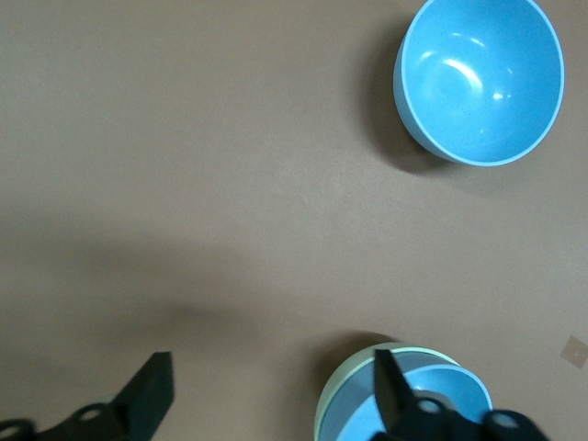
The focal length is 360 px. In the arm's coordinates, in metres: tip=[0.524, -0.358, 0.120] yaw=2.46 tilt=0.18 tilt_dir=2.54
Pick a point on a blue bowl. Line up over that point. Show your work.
Blue bowl: pixel (449, 390)
Spot straight below the gripper: (256, 289)
Gap right in the picture ≈ 0.139 m
Gap up in the picture ≈ -0.075 m
Picture right, in the arm's axes = (cos(yaw), sin(yaw)) = (cos(2.46), sin(2.46)) = (-0.777, 0.630)
Picture up, in the arm's axes = (-sin(yaw), cos(yaw)) = (-0.630, -0.777)
Move = gap right · picture right + gap up · picture up = 0.139 · (-0.777, 0.630) + (-0.075) · (-0.630, -0.777) = (-0.061, 0.146) m
Target = tip + move = (0.524, -0.358) + (-0.061, 0.146) = (0.463, -0.212) m
Distance to move = √((-0.061)² + 0.146²) = 0.158 m
Lined up to begin with (within 0.02 m)? 0.158 ≥ 0.02, so no
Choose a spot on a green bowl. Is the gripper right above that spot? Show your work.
Green bowl: pixel (343, 392)
Spot straight below the gripper: (256, 289)
Gap right in the picture ≈ 0.053 m
Gap up in the picture ≈ -0.060 m
Picture right, in the arm's axes = (cos(yaw), sin(yaw)) = (cos(2.46), sin(2.46)) = (-0.777, 0.630)
Picture up, in the arm's axes = (-sin(yaw), cos(yaw)) = (-0.630, -0.777)
Move = gap right · picture right + gap up · picture up = 0.053 · (-0.777, 0.630) + (-0.060) · (-0.630, -0.777) = (-0.003, 0.080) m
Target = tip + move = (0.524, -0.358) + (-0.003, 0.080) = (0.521, -0.278) m
Distance to move = √((-0.003)² + 0.080²) = 0.080 m
Lined up (within 0.02 m)? 0.080 ≥ 0.02, so no
